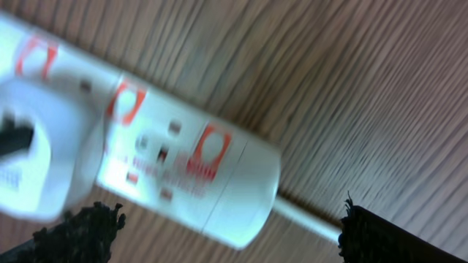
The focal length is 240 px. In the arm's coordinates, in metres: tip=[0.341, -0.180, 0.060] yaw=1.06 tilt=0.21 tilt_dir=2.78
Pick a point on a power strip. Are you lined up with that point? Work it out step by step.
Power strip: pixel (168, 158)
Going straight down, the gripper lands at: (234, 176)
Offset right in the picture ≈ -0.038 m
Offset up in the picture ≈ 0.010 m
Picture right, in the arm's axes = (cos(yaw), sin(yaw)) = (cos(1.06), sin(1.06)) = (0.489, 0.872)
Picture up, in the arm's axes = (-sin(yaw), cos(yaw)) = (-0.872, 0.489)
Move = offset right × picture right + offset up × picture up = -0.038 × (0.489, 0.872) + 0.010 × (-0.872, 0.489) = (-0.027, -0.028) m
New position = tip + move = (0.341, -0.180) + (-0.027, -0.028) = (0.314, -0.208) m
Distance to move = √((-0.027)² + (-0.028)²) = 0.039 m
Lined up (within 0.02 m)? 0.039 ≥ 0.02, so no
